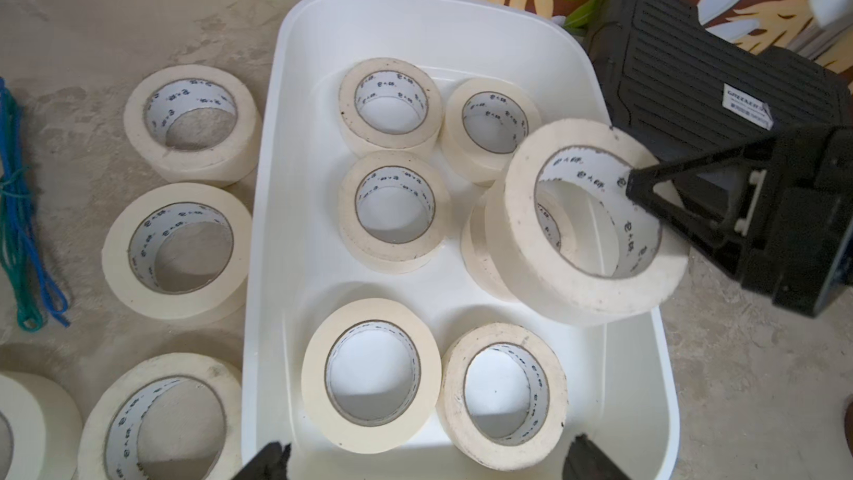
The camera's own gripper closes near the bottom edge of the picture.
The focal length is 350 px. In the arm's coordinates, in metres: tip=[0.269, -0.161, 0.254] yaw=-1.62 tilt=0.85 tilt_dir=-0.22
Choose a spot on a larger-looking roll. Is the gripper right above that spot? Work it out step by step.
Larger-looking roll: at (581, 152)
Where the gripper would land: (385, 426)
Gap right in the image ≈ 0.105 m
Gap up in the image ≈ 0.150 m
Image right, in the arm's axes = (cos(yaw), sin(yaw)) = (cos(-1.62), sin(-1.62)) = (-0.049, -0.999)
Image up, in the arm's axes = (-sin(yaw), cos(yaw)) = (0.999, -0.049)
Move = gap right * image right + gap up * image up = 0.105 * (-0.049, -0.999) + 0.150 * (0.999, -0.049) = (0.145, -0.112) m
Target = tip + move = (0.269, -0.161) + (0.145, -0.112) = (0.414, -0.273) m
Length of the move = sqrt(0.145^2 + (-0.112)^2) = 0.183 m
Lined up (within 0.02 m)? 0.183 >= 0.02, so no
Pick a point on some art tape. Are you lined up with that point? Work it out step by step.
Art tape: at (182, 89)
Where the gripper would land: (385, 426)
Gap right in the image ≈ -0.216 m
Gap up in the image ≈ 0.295 m
Image right, in the arm's axes = (cos(yaw), sin(yaw)) = (cos(-1.62), sin(-1.62)) = (-0.049, -0.999)
Image up, in the arm's axes = (-sin(yaw), cos(yaw)) = (0.999, -0.049)
Move = gap right * image right + gap up * image up = -0.216 * (-0.049, -0.999) + 0.295 * (0.999, -0.049) = (0.305, 0.201) m
Target = tip + move = (0.269, -0.161) + (0.305, 0.201) = (0.574, 0.040) m
Length of the move = sqrt(0.305^2 + 0.201^2) = 0.365 m
Lined up (within 0.02 m)? 0.365 >= 0.02, so no
